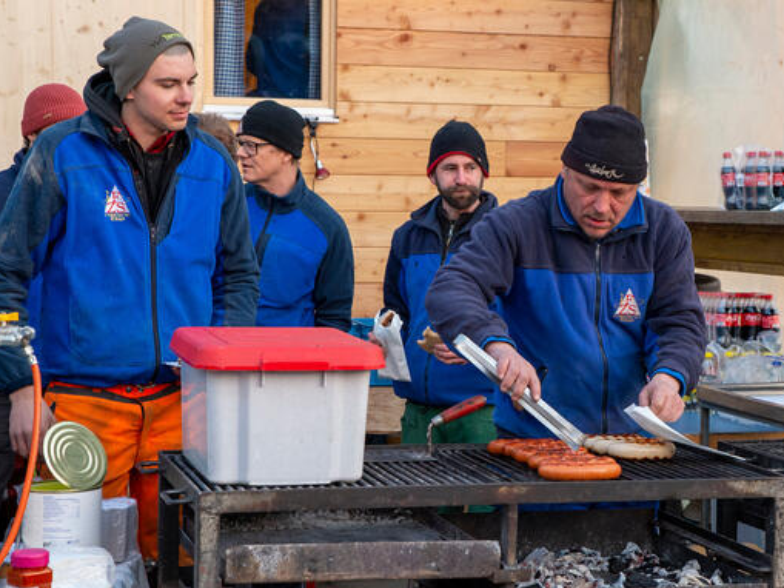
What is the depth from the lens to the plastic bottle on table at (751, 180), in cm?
566.4
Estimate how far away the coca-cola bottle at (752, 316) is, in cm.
586.3
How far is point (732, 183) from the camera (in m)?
5.789
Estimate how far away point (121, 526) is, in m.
3.133
